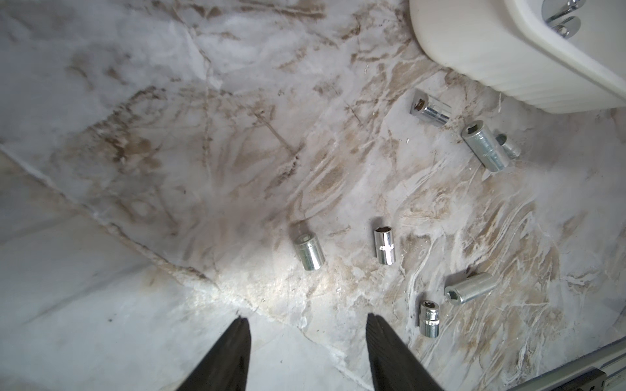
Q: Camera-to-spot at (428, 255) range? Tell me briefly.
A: 0.192m, roughly.
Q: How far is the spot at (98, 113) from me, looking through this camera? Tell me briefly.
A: The depth is 0.106m.
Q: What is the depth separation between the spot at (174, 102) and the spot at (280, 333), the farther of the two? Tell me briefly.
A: By about 0.038m.
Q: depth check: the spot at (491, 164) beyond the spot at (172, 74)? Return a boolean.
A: true
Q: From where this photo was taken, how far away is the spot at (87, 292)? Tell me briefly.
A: It's 0.113m away.
